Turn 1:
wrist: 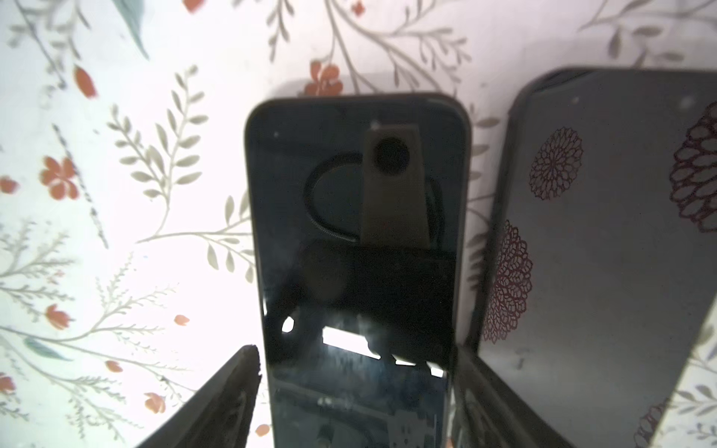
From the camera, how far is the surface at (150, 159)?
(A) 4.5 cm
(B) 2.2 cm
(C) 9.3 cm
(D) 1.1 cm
(C)
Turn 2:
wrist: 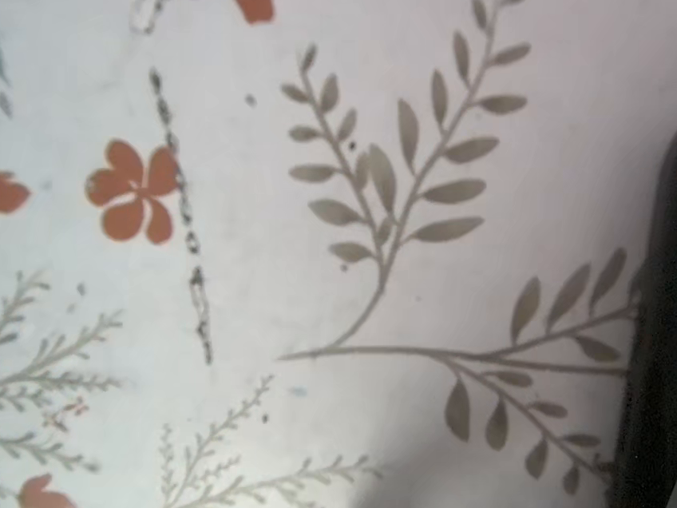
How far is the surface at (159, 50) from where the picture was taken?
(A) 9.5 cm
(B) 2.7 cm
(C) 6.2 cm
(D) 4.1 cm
(A)
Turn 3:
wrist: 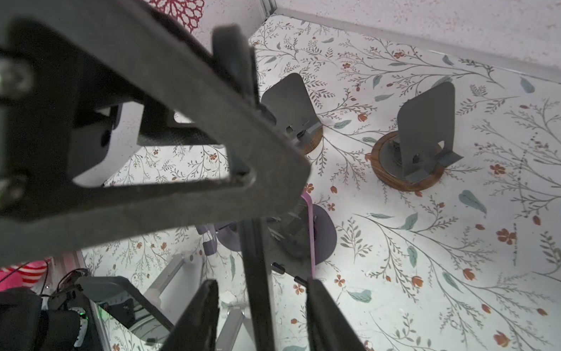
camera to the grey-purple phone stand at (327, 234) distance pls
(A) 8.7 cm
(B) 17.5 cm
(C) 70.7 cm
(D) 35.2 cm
(D)
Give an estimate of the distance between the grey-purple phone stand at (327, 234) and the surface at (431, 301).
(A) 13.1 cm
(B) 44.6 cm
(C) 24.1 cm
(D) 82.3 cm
(A)
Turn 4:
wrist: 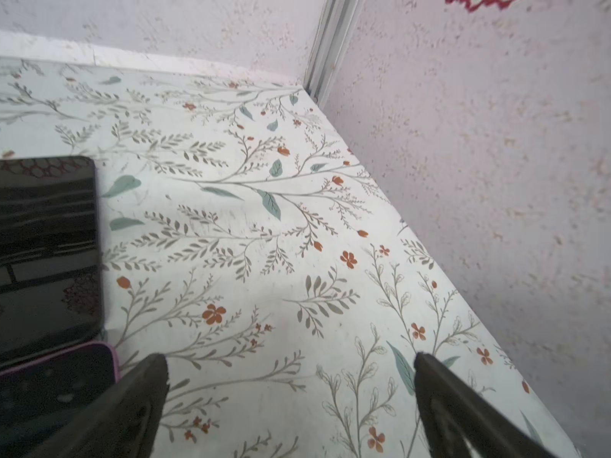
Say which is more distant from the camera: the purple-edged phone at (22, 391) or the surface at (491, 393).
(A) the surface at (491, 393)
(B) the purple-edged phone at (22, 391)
(A)
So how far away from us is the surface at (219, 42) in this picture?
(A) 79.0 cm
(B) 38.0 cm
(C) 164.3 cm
(B)
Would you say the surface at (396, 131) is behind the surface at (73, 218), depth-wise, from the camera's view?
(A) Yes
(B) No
(A)
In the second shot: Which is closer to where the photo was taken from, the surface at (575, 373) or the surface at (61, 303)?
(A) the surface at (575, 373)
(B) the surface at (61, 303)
(A)
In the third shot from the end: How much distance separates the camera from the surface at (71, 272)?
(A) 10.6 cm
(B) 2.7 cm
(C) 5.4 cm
(A)
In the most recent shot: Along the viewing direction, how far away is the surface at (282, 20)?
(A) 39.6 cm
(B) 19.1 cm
(A)
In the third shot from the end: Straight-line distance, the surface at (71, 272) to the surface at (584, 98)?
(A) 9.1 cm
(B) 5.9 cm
(A)
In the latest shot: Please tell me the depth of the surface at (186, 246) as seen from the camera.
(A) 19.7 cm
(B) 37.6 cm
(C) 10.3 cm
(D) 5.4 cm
(A)
